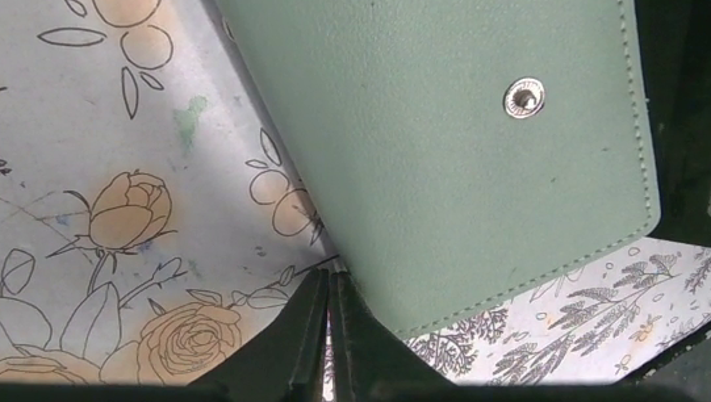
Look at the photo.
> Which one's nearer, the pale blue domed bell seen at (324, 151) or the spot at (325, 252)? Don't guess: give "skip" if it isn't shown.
skip
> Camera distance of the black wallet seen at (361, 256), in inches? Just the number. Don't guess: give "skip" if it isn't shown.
skip
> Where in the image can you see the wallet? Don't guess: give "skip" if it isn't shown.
(434, 97)
